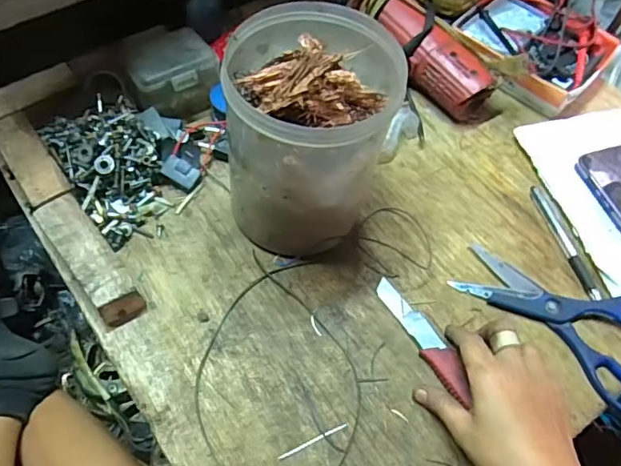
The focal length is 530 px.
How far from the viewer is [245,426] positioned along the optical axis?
0.420 metres

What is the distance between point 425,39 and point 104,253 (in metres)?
0.413

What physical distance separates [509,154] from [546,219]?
8.8 centimetres

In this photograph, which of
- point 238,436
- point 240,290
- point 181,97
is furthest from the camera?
point 181,97

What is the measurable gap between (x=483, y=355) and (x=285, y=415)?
6.45 inches

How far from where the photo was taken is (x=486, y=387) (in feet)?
1.289

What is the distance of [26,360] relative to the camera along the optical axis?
573 millimetres

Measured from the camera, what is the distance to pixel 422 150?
0.592 meters

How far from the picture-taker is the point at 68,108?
0.529 meters

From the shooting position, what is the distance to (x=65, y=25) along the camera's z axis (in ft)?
2.348

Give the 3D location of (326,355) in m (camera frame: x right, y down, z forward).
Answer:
(0.014, 0.108, 0.459)

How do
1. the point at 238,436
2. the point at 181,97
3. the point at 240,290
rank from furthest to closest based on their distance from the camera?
the point at 181,97 → the point at 240,290 → the point at 238,436

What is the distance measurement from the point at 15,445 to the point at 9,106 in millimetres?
360

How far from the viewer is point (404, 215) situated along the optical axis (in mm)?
542

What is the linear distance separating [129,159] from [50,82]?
0.134 meters

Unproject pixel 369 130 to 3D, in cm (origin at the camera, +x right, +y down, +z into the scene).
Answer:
(4.1, -7.3, 38.3)

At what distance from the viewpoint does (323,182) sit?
419 millimetres

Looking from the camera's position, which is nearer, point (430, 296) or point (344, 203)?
point (344, 203)

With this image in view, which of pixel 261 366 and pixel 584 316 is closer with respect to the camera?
pixel 261 366

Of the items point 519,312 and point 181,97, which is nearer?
point 519,312

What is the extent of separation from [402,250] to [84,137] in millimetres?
327

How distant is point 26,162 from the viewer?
49.0 centimetres

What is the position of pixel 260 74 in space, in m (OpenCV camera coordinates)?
(-0.040, -0.124, 0.415)
